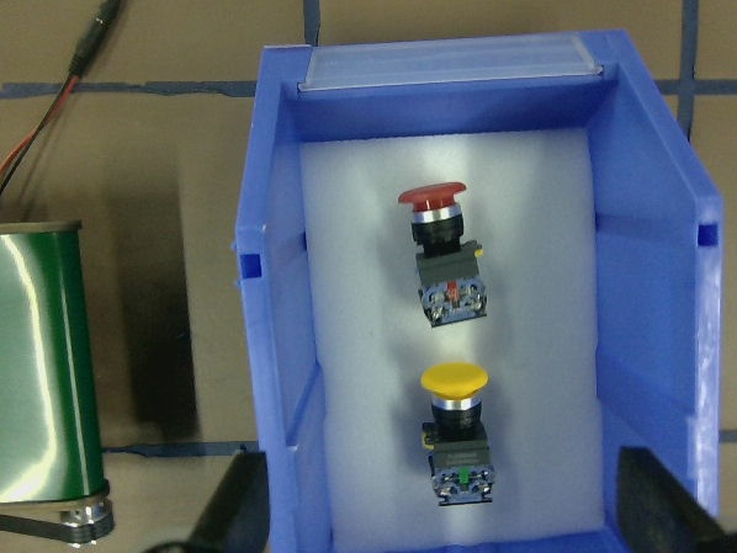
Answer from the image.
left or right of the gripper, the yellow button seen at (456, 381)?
right

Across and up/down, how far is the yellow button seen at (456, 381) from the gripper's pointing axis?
Shift 23 mm right and 35 mm down.

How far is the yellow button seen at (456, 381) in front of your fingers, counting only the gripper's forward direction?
Around 175 mm forward.

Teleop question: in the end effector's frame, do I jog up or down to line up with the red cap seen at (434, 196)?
Go up.

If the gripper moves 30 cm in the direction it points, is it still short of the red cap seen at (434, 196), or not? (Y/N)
N

